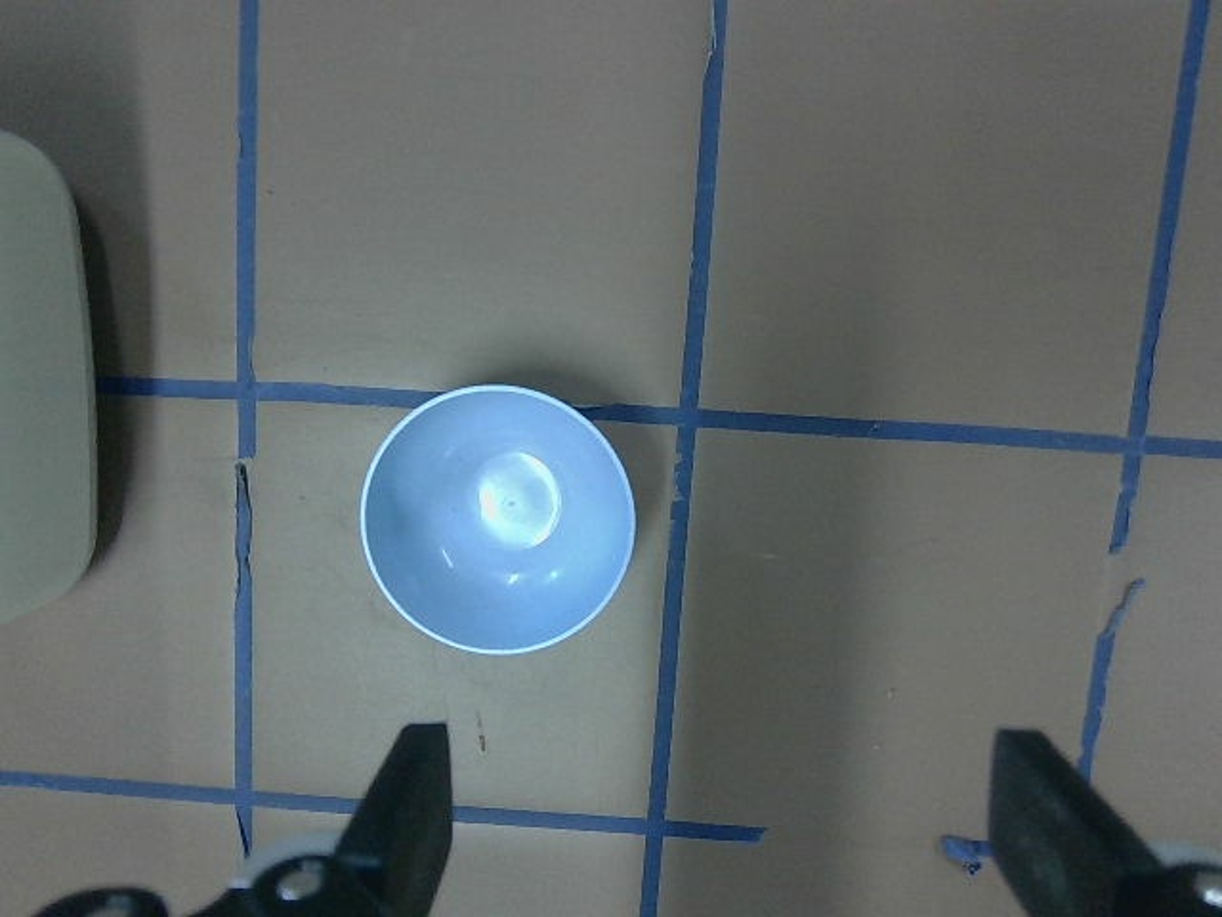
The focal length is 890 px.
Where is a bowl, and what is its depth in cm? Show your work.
Position in the image: (499, 516)
Edge pixels: (361, 519), (634, 519)
Apparent span = 634 - 361 = 273 px
True span ≈ 13.5 cm
Distance from the camera = focal length · true span / apparent span = 890 · 13.5 / 273 = 44.0 cm
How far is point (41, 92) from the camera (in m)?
0.460
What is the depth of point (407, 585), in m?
0.451
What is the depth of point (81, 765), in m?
0.519
